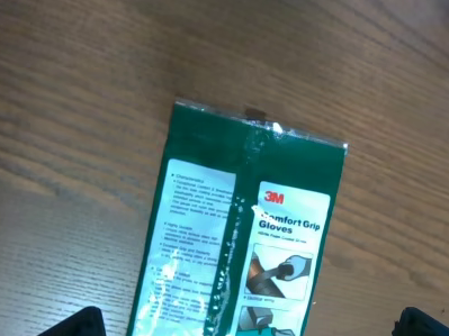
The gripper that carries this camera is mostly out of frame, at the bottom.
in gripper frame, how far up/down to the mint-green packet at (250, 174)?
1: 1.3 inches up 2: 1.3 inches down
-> 2
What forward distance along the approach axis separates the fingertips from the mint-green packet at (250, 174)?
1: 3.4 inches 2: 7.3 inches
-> 2
